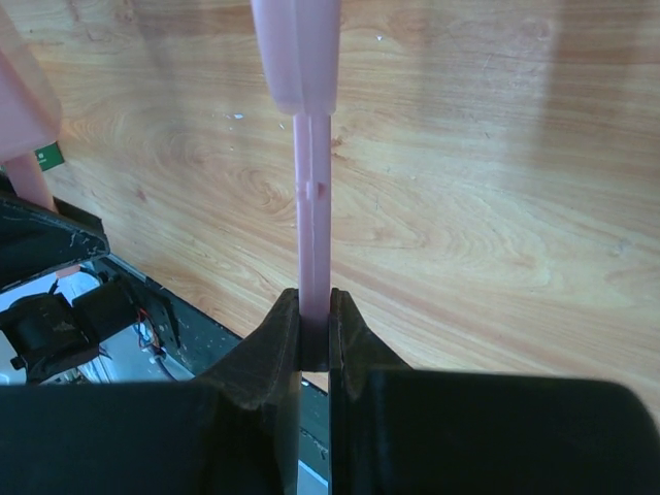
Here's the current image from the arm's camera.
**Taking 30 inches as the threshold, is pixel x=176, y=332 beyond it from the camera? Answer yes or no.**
no

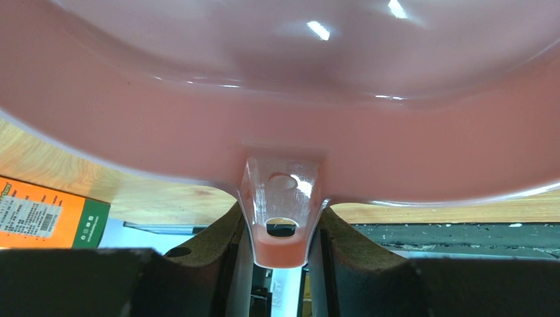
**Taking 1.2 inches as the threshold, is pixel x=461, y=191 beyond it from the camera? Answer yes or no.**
yes

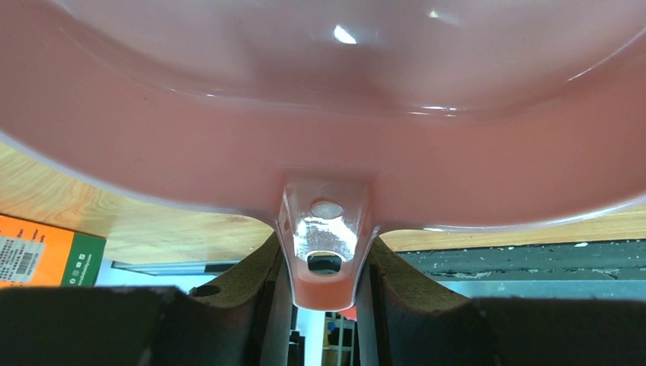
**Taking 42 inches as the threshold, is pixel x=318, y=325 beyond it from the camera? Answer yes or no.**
no

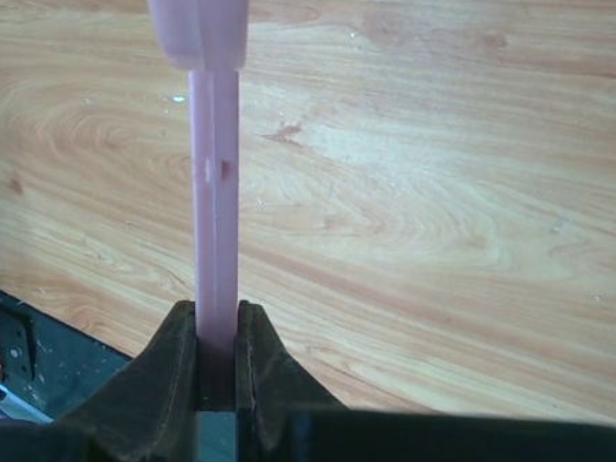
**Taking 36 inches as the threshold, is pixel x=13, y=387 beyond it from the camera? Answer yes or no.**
no

